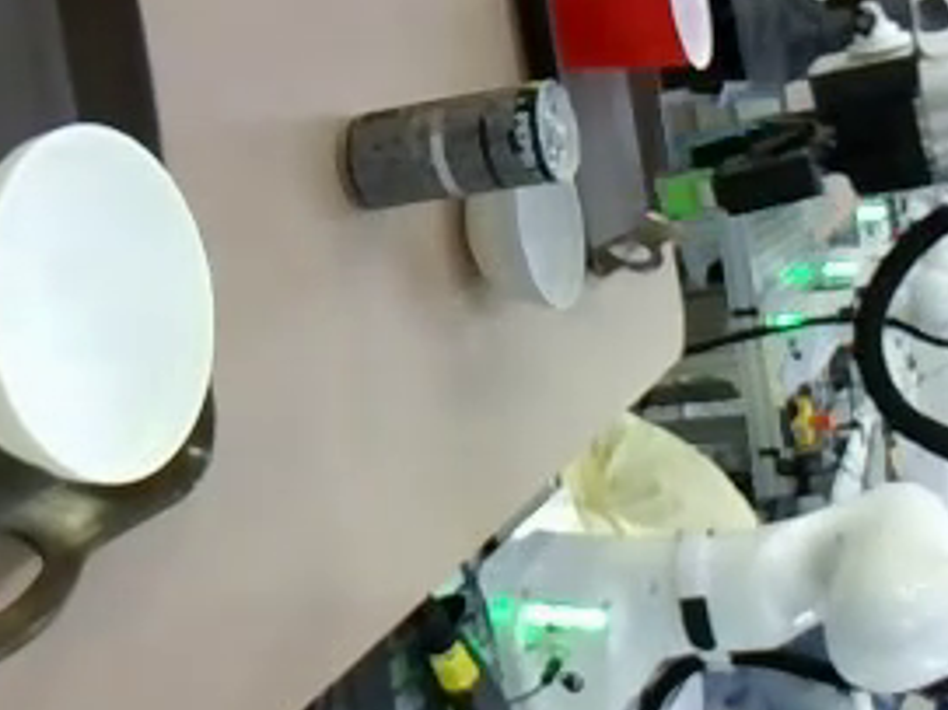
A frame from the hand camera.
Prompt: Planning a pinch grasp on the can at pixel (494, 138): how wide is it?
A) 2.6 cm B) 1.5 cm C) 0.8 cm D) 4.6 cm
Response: D

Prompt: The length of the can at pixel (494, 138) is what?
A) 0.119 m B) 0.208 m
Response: A

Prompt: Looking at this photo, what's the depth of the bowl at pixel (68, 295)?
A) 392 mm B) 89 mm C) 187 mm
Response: A

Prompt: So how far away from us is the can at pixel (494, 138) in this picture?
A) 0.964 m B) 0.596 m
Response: B

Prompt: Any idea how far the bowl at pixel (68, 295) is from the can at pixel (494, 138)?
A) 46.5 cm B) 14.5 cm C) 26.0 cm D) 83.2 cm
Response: C

